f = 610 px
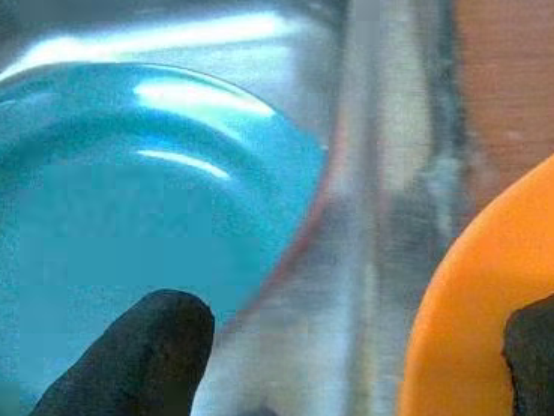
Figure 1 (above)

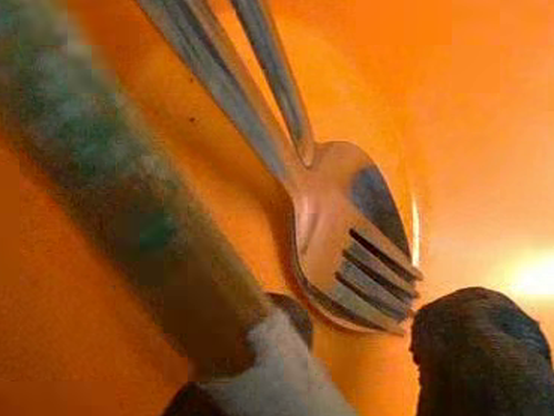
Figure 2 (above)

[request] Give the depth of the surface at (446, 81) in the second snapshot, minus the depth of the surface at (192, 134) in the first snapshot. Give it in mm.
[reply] -149 mm
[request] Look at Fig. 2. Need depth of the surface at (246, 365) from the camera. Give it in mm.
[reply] 54 mm
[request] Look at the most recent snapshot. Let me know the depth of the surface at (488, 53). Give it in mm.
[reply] 155 mm
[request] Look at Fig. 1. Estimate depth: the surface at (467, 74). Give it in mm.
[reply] 173 mm
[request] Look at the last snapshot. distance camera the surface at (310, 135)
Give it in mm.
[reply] 131 mm
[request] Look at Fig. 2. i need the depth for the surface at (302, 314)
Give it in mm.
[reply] 94 mm
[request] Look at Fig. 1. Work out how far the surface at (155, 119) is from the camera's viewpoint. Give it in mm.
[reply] 308 mm
